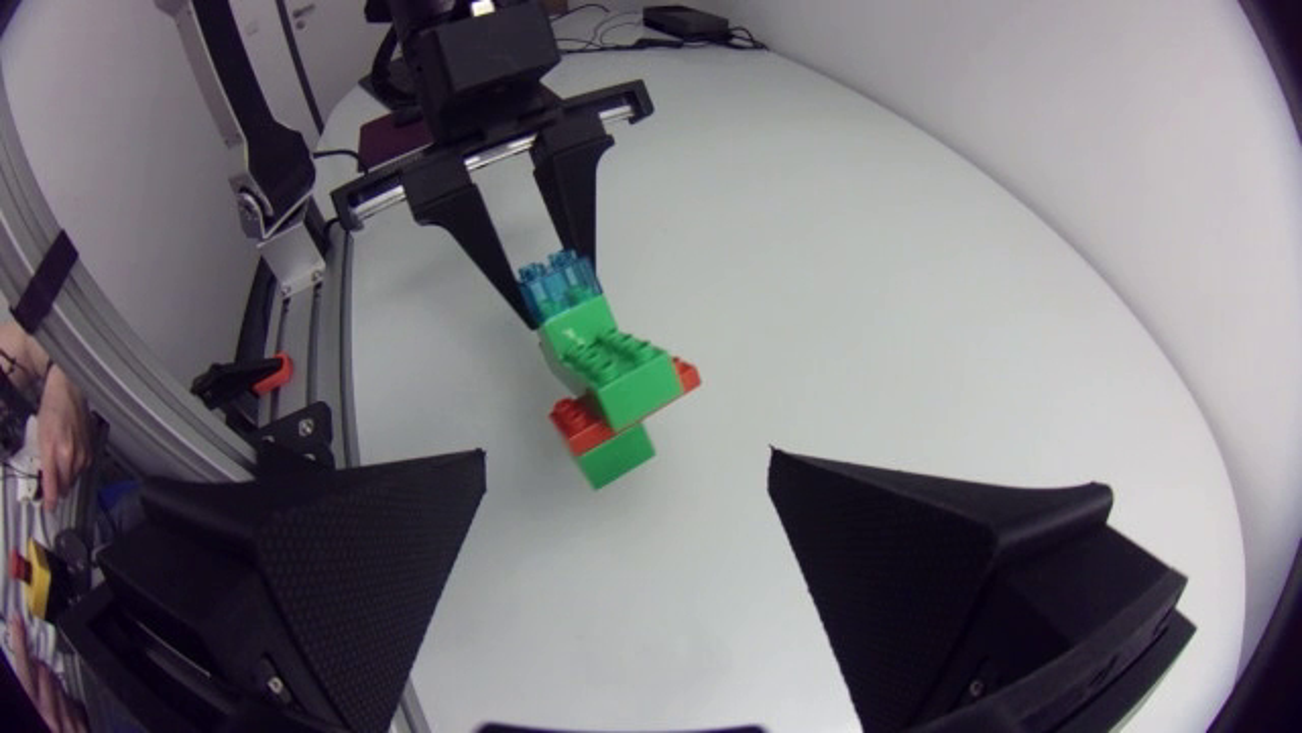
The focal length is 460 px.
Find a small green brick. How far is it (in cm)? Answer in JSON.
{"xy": [625, 450], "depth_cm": 19.1}
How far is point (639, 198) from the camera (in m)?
0.477
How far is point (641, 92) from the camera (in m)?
0.213
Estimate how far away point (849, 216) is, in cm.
45.0
